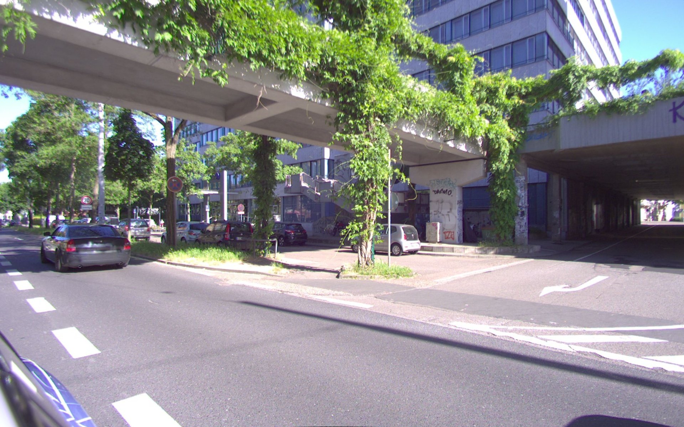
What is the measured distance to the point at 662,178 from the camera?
3056 centimetres

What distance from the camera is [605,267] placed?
12.6 metres

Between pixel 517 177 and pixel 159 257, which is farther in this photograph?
pixel 517 177

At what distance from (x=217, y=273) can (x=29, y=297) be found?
4.39 metres

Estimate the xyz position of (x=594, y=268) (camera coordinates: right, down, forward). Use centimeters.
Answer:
(916, 194, 1263)

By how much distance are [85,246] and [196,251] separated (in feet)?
12.9

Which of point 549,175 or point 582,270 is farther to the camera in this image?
point 549,175

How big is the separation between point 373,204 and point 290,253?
29.4 feet

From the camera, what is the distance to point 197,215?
65956mm

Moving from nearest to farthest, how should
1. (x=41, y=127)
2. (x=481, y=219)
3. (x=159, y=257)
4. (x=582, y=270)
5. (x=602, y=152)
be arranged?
(x=582, y=270) < (x=159, y=257) < (x=602, y=152) < (x=481, y=219) < (x=41, y=127)

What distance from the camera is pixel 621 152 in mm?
17913

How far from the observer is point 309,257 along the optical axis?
52.7 ft

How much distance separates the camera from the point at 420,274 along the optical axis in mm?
10789

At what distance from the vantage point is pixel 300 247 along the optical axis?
23.1 m

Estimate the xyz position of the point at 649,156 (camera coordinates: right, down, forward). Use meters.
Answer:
(16.91, -2.95, 19.18)

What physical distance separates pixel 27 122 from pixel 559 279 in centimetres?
3954

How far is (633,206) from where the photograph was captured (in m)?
60.9

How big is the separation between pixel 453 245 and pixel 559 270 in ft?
20.9

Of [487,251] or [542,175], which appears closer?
[487,251]

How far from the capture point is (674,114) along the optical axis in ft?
45.3

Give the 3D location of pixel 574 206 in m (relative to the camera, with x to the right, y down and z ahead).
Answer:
(18.87, -0.47, 28.22)

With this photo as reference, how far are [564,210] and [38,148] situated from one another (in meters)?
44.4

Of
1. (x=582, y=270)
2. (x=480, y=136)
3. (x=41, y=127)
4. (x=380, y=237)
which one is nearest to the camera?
(x=380, y=237)
